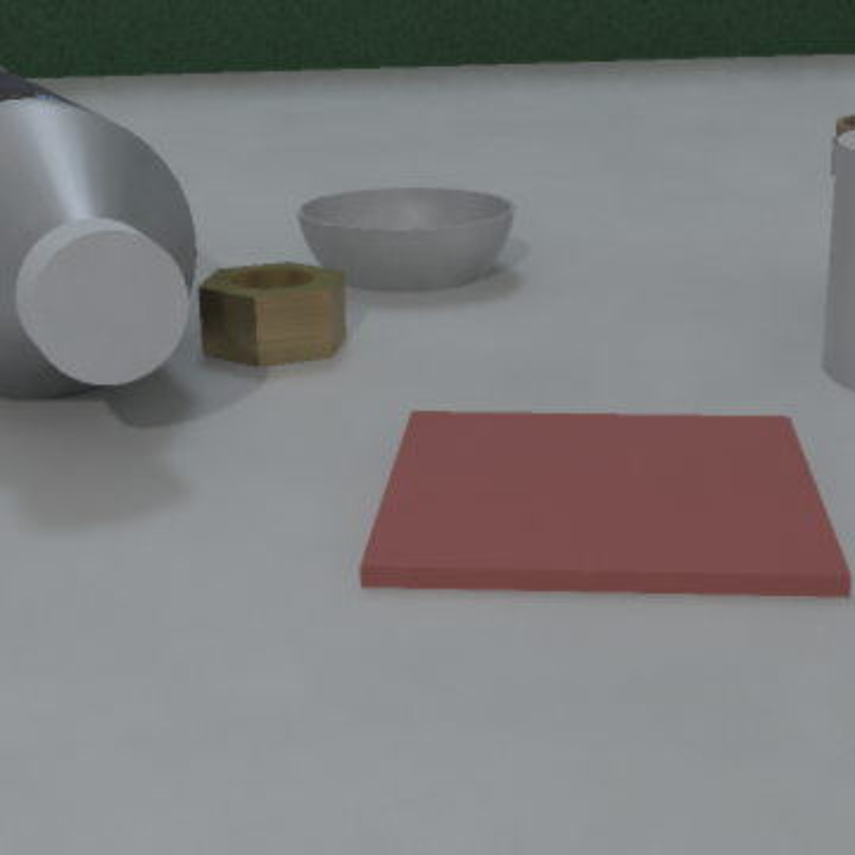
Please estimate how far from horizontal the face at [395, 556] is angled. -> about 2 degrees
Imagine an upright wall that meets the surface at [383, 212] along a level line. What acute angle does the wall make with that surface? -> about 19 degrees
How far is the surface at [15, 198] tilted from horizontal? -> about 42 degrees
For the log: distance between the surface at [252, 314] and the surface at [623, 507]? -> about 12.6 cm
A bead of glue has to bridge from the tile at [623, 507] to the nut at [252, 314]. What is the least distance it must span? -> about 5.5 cm
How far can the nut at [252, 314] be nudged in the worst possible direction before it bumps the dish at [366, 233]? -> about 3.2 cm
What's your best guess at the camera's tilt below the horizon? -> about 19 degrees
